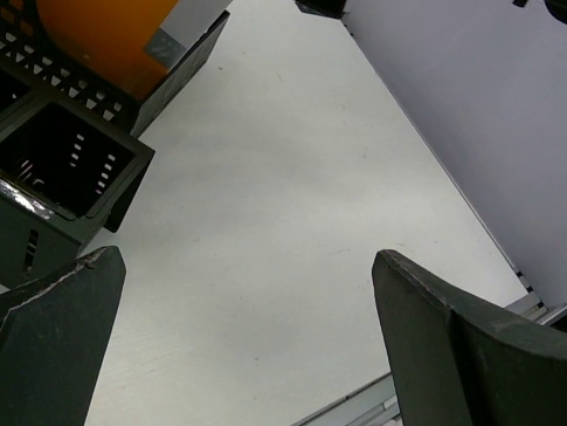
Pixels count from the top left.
### Give an estimate of the distance between the surface at [158, 176] and the surface at [547, 129]. (in inches)
25.8 inches

### Which object lies further away from the lens, the surface at [448, 66] or the surface at [426, 385]?
The surface at [448, 66]

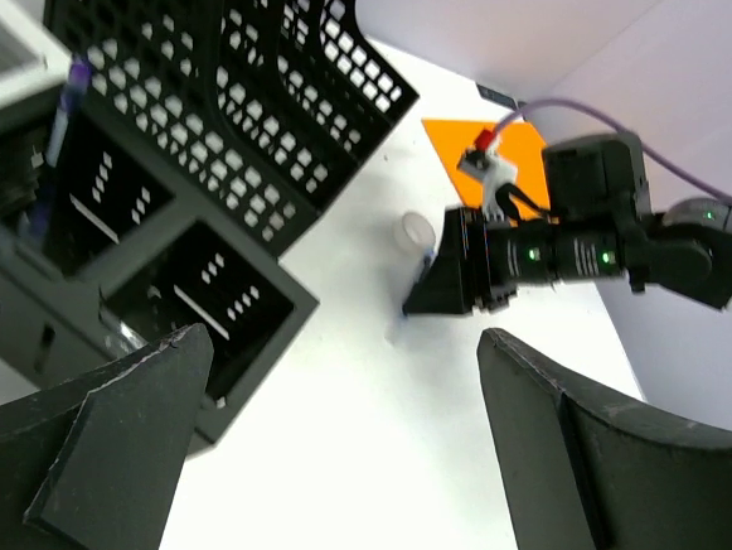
### Give an estimate of the distance between the surface at [522, 184] and the surface at [15, 129]. (in inches)
27.2 inches

### Which object lies further away from the lens, the surface at [651, 477] or the surface at [532, 236]?
The surface at [532, 236]

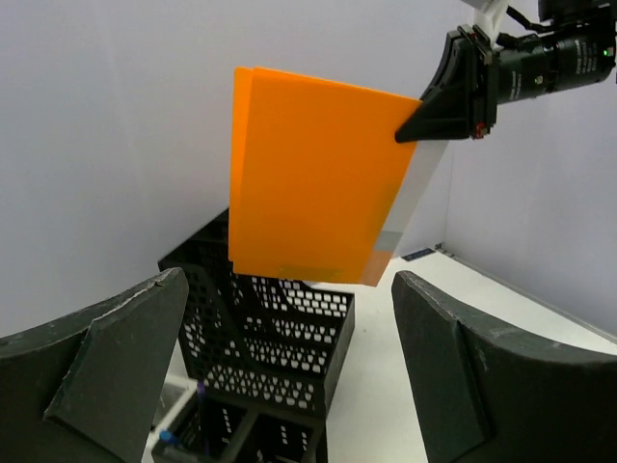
### Give an estimate of the distance between the surface at [362, 220] and the surface at [145, 192]. (in inches)
17.6 inches

### Which object lies further away from the lens, the surface at [411, 328] or the surface at [140, 140]?
The surface at [140, 140]

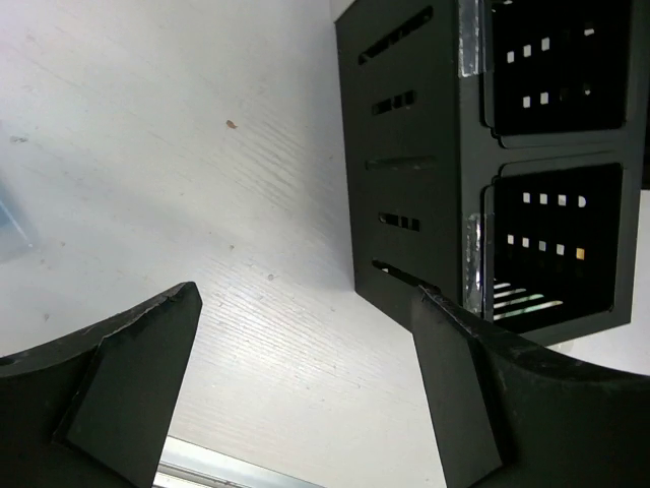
### Give an estimate of the distance between the surface at [504, 156] and the surface at [218, 350]. (in inches)
8.5 inches

### Which object lies further away from the lens, the surface at [504, 156] or the surface at [218, 350]?
The surface at [218, 350]

